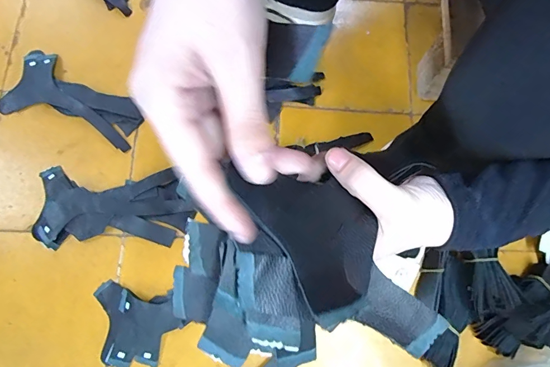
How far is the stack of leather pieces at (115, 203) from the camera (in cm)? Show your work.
Opposite edges: (42, 207), (196, 210)
True size ≈ 20.7 cm
Apparent size = sqrt((196 - 42)^2 + (210 - 207)^2) = 154 px
Focal length ≈ 380 px
Depth = focal length * true size / apparent size = 380 * 20.7 / 154 = 51.1 cm
